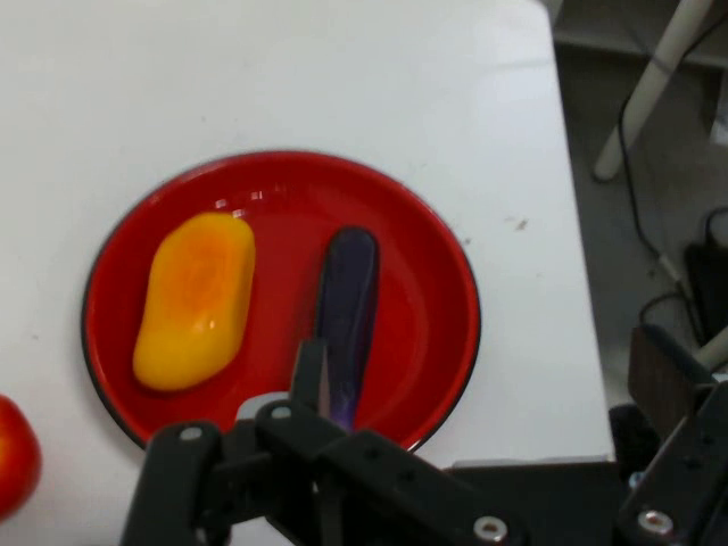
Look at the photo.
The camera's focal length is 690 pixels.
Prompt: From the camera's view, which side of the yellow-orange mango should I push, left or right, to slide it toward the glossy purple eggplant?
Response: left

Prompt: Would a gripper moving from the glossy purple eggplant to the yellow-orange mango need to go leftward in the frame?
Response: yes

